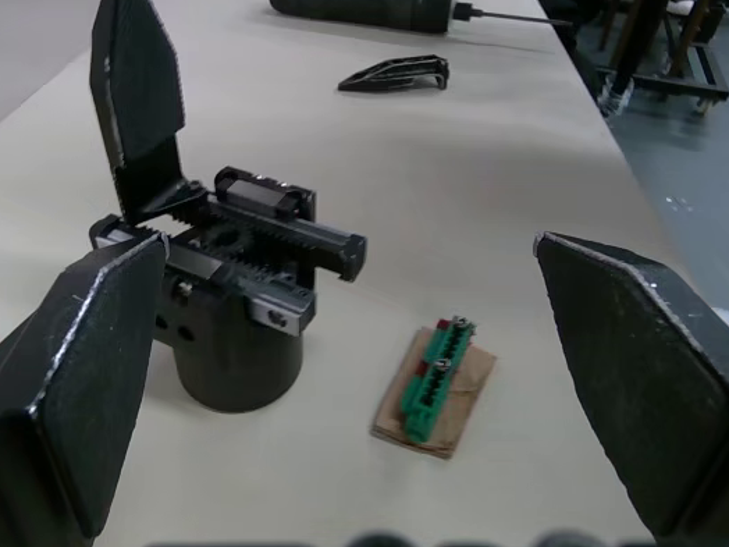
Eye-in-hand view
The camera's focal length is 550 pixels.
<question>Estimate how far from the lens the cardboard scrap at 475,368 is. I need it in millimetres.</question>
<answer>206 millimetres.</answer>
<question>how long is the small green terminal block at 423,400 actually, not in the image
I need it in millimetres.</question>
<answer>47 millimetres.</answer>
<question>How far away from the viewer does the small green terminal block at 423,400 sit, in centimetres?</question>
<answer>18.4 centimetres.</answer>
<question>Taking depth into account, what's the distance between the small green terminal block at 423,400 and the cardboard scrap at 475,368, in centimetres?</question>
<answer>3.3 centimetres.</answer>
